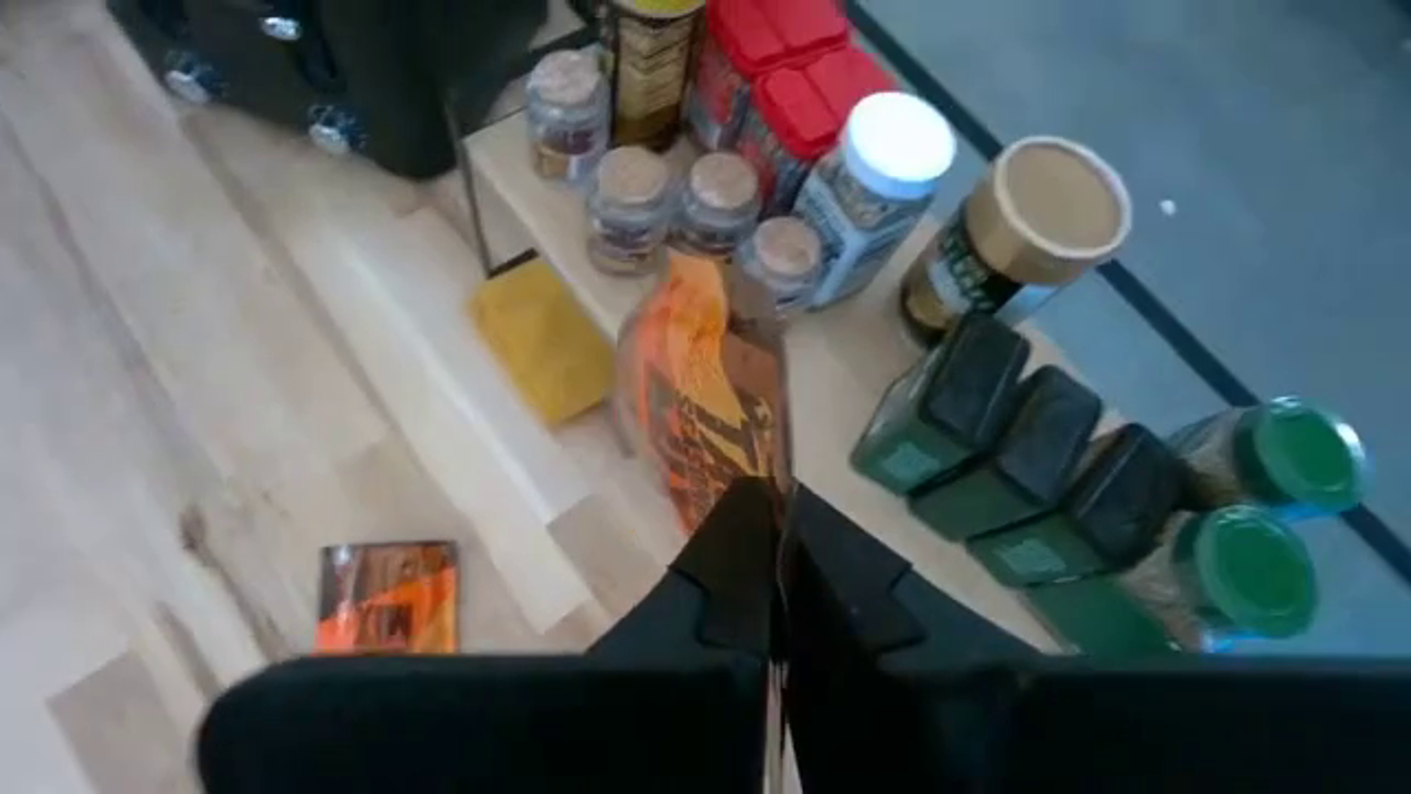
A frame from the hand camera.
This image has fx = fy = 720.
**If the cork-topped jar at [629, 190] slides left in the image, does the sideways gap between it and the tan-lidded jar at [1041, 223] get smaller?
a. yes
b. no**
b

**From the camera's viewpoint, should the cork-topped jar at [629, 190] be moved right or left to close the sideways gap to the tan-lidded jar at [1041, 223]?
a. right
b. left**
a

